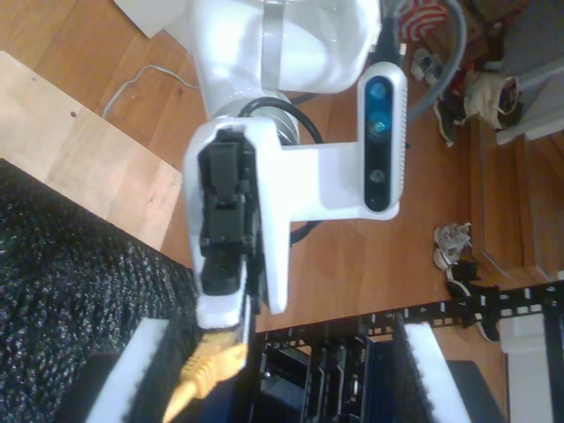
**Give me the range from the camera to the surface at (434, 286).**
317 cm

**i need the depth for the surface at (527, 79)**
416 cm

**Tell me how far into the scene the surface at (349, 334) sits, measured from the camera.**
64 cm

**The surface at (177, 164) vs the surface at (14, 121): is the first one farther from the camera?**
yep

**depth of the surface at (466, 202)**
388 cm

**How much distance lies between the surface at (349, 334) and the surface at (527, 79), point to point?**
410 cm

